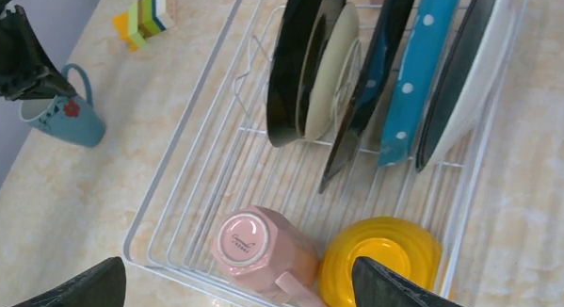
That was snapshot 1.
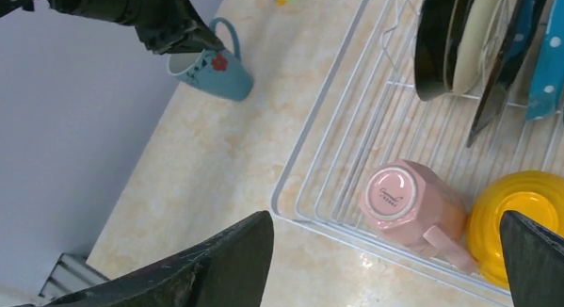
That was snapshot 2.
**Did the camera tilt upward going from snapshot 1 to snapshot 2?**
no

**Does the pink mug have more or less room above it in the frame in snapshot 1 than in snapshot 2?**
more

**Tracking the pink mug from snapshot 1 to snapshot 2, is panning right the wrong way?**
no

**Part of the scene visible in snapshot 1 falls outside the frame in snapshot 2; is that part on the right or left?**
right

